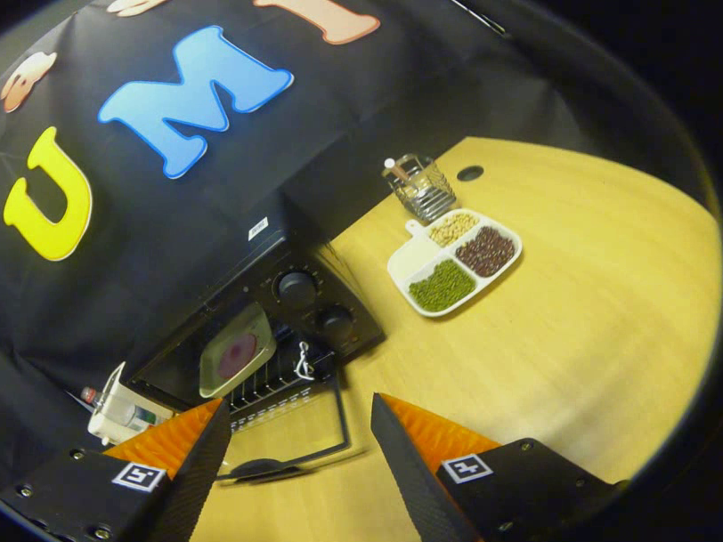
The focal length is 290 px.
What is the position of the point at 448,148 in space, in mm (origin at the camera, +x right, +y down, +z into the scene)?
(211, -307, 565)

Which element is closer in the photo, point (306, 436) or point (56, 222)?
point (306, 436)

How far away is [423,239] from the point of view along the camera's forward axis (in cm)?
41.2

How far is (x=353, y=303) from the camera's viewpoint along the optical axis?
0.299 meters

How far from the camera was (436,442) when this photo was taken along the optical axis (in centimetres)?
9.2

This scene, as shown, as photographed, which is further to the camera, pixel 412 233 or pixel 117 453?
pixel 412 233

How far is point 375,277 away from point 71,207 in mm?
629

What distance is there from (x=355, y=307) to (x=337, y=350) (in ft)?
0.240

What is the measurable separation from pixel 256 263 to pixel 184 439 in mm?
190

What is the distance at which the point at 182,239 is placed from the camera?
1.589 ft

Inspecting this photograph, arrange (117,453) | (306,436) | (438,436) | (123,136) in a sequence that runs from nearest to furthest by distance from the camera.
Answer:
1. (117,453)
2. (438,436)
3. (306,436)
4. (123,136)

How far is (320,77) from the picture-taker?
40.2 centimetres

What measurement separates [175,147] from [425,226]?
0.454 meters

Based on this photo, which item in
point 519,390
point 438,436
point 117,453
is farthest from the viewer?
point 519,390

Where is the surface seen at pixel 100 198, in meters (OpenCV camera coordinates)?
(-0.499, -0.180, 0.364)

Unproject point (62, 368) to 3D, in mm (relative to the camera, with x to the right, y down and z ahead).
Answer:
(-935, 360, 467)

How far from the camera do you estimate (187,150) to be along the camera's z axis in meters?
0.392

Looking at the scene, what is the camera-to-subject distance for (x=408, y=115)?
0.487 m

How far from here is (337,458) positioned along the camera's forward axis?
23.4cm

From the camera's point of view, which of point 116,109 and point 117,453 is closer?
point 117,453

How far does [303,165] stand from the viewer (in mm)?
480

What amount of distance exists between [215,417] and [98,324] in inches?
29.26

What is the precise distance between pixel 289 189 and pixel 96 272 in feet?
1.649
